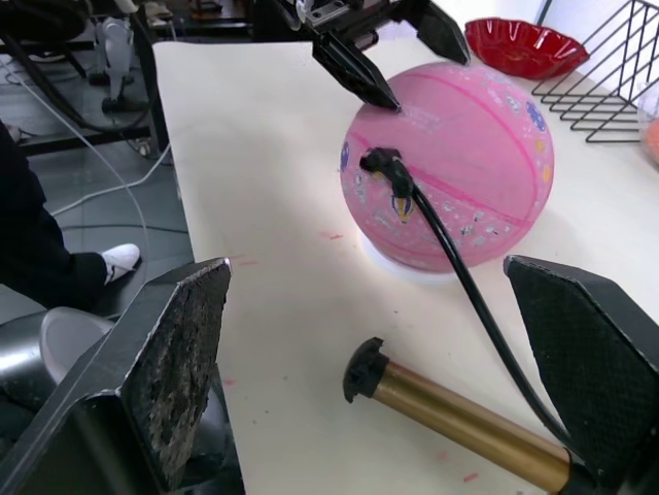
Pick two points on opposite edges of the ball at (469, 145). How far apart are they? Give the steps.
True size ≈ 15.4 cm
Endpoints: (371, 241), (524, 92)
Apparent size = sqrt((524 - 371)^2 + (241 - 92)^2) = 214 px
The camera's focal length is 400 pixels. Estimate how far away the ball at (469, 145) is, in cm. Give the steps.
Distance = focal length * true size / apparent size = 400 * 15.4 / 214 = 28.8 cm
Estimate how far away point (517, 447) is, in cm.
25.3
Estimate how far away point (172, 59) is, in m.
0.64
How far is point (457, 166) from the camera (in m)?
0.27
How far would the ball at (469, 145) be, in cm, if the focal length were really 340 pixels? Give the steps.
Distance = focal length * true size / apparent size = 340 * 15.4 / 214 = 24.5 cm
